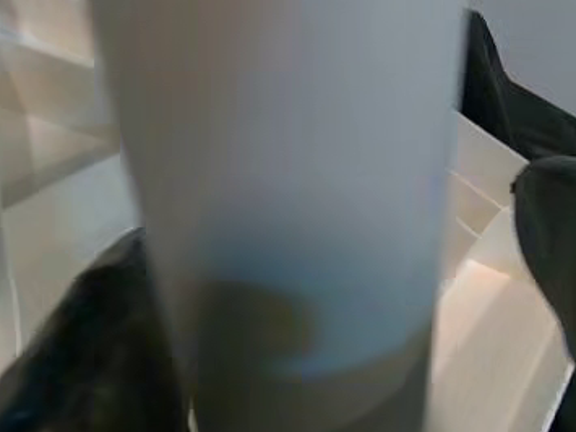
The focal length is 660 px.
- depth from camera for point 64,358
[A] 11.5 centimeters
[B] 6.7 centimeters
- [B]
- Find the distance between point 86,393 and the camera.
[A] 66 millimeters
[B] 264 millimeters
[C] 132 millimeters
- [A]
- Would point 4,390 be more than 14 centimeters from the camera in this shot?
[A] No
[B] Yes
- [A]
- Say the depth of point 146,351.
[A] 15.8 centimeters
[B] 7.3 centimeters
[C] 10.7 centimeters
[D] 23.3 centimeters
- [B]
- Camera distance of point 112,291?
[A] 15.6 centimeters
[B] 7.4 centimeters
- [B]
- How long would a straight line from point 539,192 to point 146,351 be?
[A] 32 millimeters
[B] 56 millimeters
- [B]
